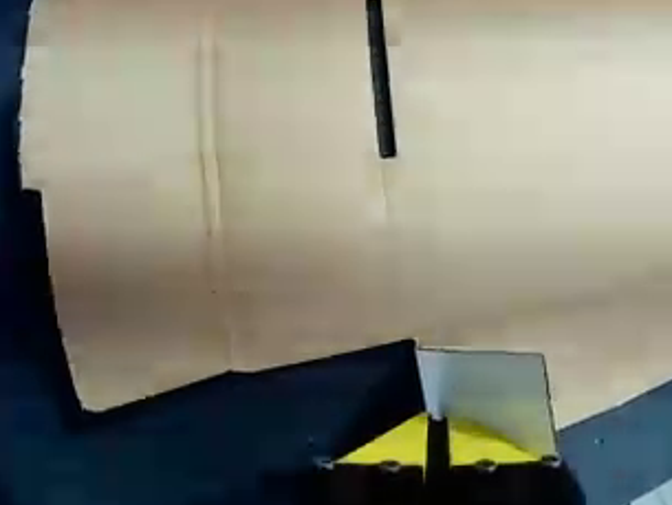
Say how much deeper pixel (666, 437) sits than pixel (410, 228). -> 28 millimetres
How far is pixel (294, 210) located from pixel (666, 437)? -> 172 millimetres
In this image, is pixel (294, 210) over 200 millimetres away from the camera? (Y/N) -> N
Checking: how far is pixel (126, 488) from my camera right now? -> 111 millimetres
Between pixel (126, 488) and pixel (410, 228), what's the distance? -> 109 millimetres
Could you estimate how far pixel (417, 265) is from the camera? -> 119 millimetres
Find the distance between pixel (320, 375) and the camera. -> 118 millimetres
